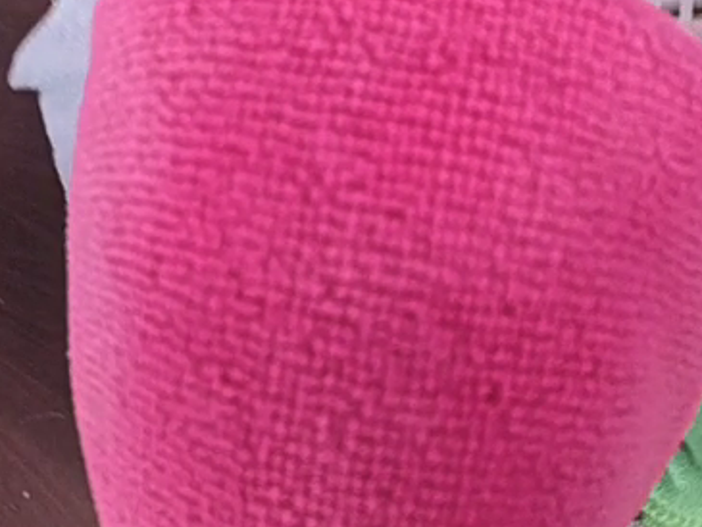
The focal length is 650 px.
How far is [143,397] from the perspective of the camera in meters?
0.057

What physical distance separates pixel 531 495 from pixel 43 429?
17.16 inches

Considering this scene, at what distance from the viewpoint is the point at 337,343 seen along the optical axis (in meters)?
0.052

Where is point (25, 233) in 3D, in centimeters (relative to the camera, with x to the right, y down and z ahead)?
(-24.9, -2.1, 45.9)

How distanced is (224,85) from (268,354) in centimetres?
2.2

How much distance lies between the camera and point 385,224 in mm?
51

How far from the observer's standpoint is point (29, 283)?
446 mm

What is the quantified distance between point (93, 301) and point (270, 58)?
0.029 metres

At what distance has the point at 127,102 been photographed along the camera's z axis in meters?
0.055

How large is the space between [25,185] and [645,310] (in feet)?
1.663

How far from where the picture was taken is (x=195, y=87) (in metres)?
0.052

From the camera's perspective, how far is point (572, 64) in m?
0.049

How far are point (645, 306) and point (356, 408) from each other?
2.7 cm

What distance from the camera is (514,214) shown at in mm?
51

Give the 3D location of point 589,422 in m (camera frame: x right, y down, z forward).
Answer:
(0.021, 0.014, 0.055)

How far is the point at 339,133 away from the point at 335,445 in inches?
1.00

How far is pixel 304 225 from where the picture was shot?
5.2 centimetres

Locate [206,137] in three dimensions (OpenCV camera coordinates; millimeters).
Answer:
(-12, -10, 53)
